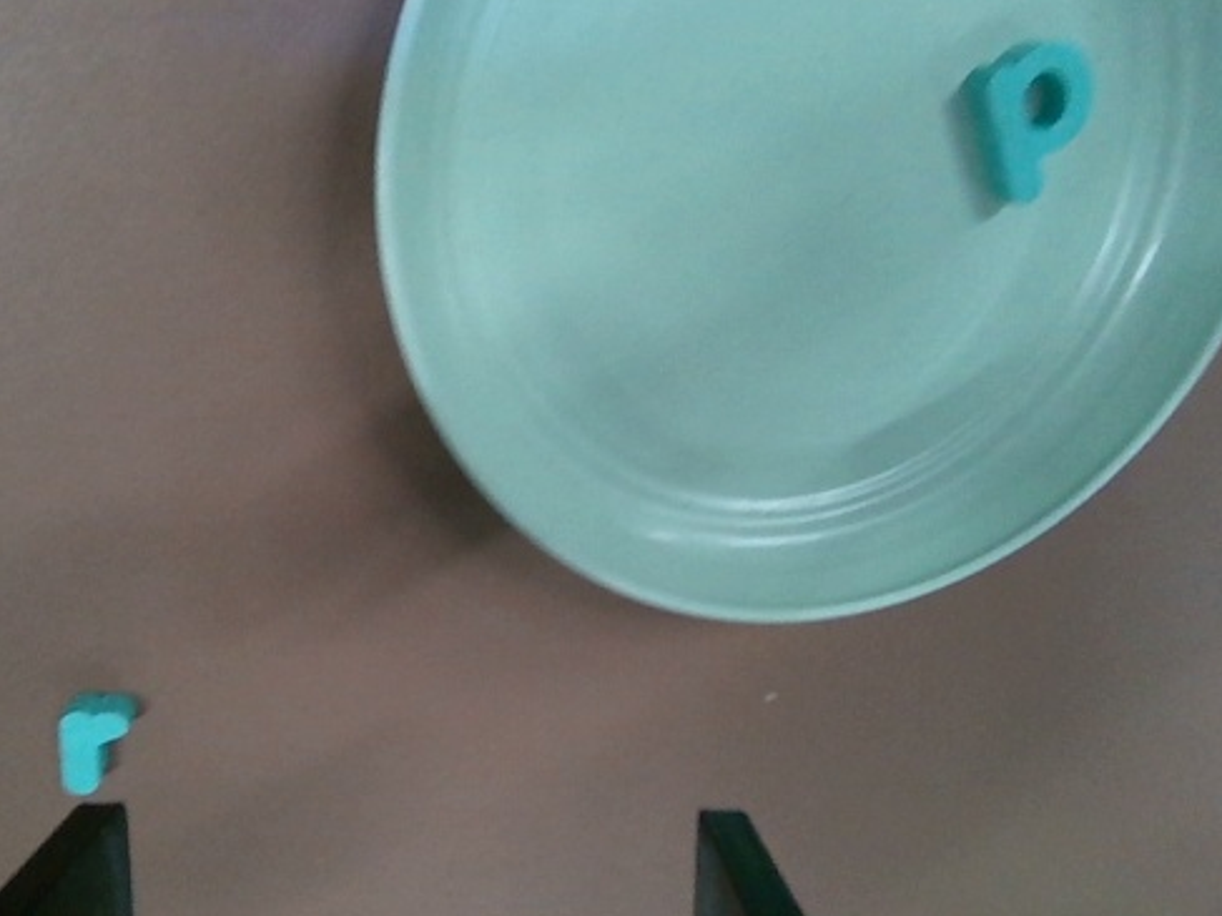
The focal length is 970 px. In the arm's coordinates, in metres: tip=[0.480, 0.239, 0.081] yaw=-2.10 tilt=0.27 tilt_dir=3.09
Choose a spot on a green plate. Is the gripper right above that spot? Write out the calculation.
Green plate: pixel (733, 324)
Spot straight below the gripper: (393, 594)
Offset right in the image ~ 0.083 m
Offset up in the image ~ 0.067 m
Image right, in the arm's axes = (cos(yaw), sin(yaw)) = (cos(-2.10), sin(-2.10)) = (-0.505, -0.863)
Image up, in the arm's axes = (-sin(yaw), cos(yaw)) = (0.863, -0.505)
Move = offset right * image right + offset up * image up = 0.083 * (-0.505, -0.863) + 0.067 * (0.863, -0.505) = (0.016, -0.105) m
Target = tip + move = (0.480, 0.239) + (0.016, -0.105) = (0.496, 0.134) m
Length of the move = sqrt(0.016**2 + (-0.105)**2) = 0.106 m
Lined up (within 0.02 m)? 0.106 >= 0.02, so no
